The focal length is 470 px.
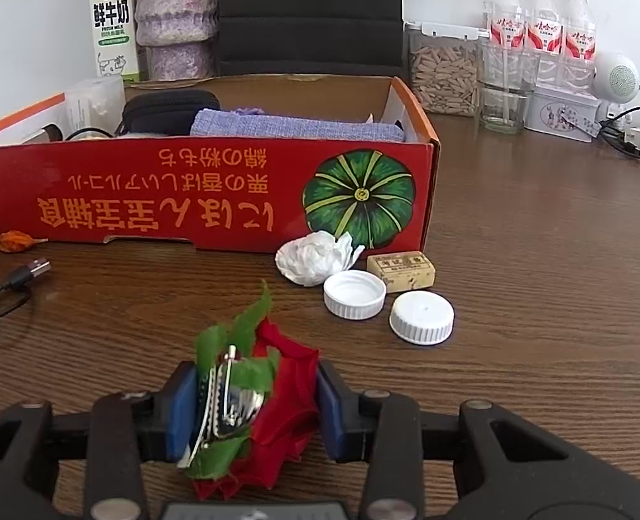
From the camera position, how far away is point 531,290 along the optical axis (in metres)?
0.25

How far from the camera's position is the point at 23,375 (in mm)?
177

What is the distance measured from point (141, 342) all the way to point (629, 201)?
43.8 centimetres

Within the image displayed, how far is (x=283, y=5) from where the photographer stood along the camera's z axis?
0.57 metres

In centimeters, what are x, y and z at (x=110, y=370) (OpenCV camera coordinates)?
(-9.0, 4.9, 18.6)

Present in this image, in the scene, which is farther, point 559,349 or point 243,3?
point 243,3

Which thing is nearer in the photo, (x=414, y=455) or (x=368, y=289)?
(x=414, y=455)

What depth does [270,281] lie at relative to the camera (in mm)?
249

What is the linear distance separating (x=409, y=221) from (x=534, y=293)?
84 mm

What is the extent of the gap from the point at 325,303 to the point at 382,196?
6.5cm

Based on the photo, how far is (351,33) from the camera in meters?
0.58

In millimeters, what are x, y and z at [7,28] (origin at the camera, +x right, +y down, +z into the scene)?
(-630, -492, 727)

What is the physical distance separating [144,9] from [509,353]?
2.160 ft

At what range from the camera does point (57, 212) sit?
0.27 metres

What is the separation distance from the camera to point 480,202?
0.35 meters

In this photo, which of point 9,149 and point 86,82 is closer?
point 9,149

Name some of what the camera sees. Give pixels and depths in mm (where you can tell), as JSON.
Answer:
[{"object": "red fabric flower", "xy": [278, 391], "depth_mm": 124}, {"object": "black USB cable", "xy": [6, 293]}, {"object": "orange scrap", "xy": [12, 241], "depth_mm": 263}, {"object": "small tan box", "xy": [401, 272], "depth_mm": 239}, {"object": "tissue wad", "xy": [315, 259], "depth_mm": 239}, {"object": "red cardboard box", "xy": [192, 199], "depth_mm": 254}]

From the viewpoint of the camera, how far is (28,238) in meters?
0.27
